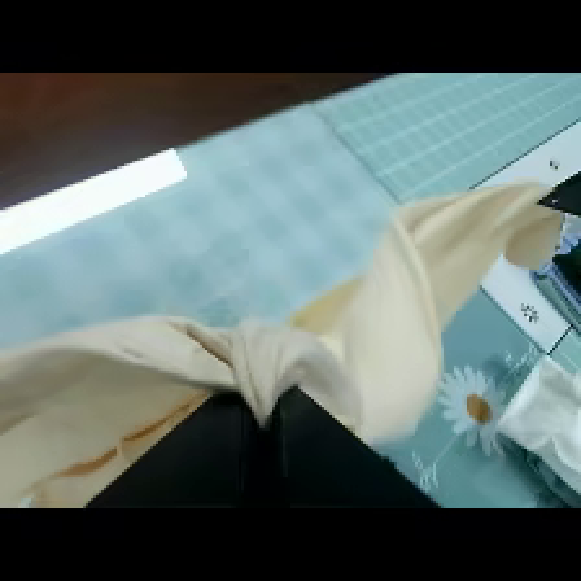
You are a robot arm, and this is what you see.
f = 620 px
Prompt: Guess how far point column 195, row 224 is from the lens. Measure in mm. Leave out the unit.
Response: 771

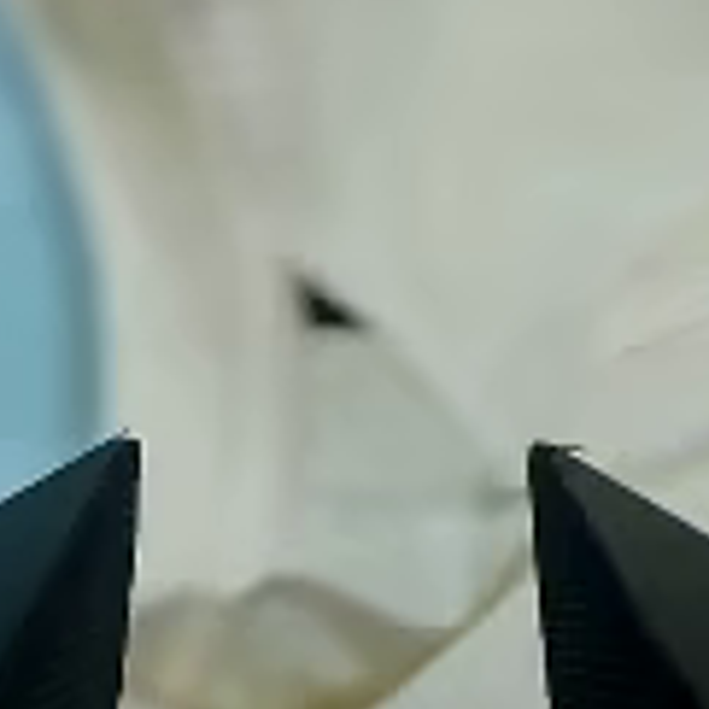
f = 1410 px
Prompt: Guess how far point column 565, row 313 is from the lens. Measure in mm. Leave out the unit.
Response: 234

